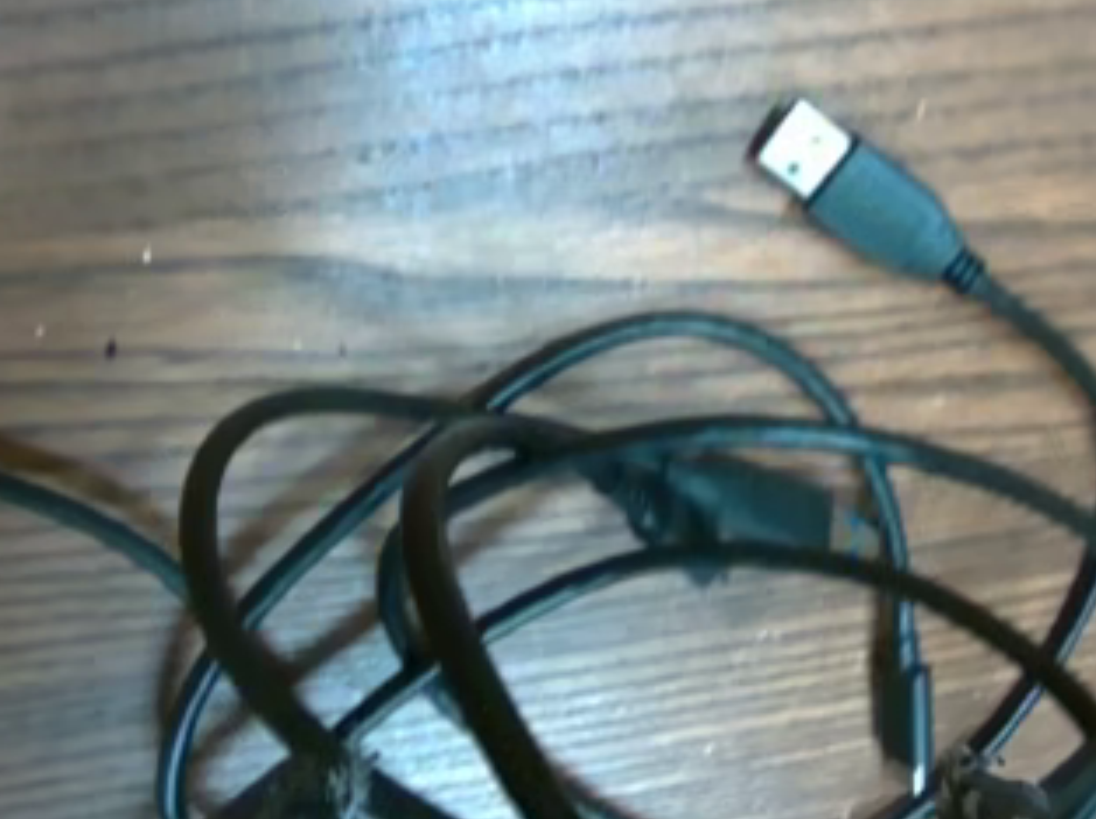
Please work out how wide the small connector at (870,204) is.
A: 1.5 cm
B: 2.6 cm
A
